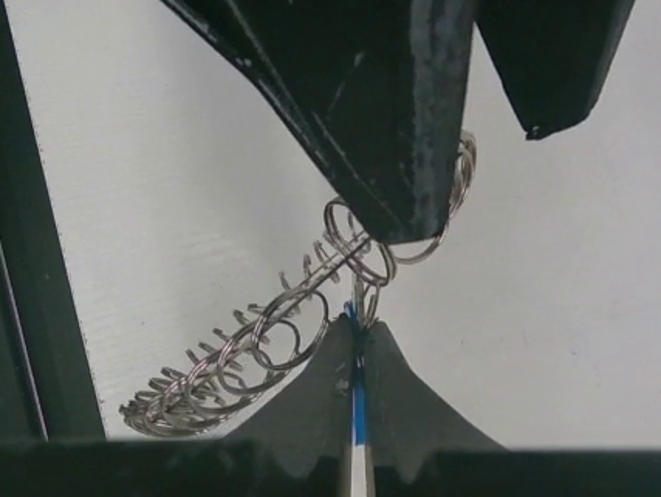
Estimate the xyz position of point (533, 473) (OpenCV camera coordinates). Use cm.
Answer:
(1.1, 1.2, 3.2)

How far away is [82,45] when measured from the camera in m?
0.370

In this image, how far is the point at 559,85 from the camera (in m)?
0.096

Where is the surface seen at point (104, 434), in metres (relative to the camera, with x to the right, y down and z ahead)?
(-0.133, 0.110, 0.360)

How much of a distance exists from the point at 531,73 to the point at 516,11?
0.010 m

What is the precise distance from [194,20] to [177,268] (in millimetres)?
304

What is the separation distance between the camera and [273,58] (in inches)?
3.05

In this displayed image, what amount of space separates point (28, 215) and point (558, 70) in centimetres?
34.1

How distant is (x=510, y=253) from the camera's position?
396mm

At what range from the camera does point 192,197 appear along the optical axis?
0.373 metres

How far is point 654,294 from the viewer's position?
40.7 cm

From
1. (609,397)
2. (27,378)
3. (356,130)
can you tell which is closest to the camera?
(356,130)

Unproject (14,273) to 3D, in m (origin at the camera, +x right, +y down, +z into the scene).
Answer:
(-0.183, 0.015, 0.359)

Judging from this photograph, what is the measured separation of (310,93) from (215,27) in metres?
0.014

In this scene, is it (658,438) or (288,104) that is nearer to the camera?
(288,104)

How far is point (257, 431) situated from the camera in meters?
0.084

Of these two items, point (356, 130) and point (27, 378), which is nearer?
point (356, 130)

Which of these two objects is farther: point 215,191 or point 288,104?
point 215,191

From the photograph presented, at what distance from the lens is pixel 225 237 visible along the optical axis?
1.226ft

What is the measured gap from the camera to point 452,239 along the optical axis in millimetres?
391

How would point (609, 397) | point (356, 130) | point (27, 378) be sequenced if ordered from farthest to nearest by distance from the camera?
point (609, 397), point (27, 378), point (356, 130)

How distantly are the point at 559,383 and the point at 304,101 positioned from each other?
370 millimetres

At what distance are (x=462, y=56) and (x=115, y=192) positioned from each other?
0.337 m
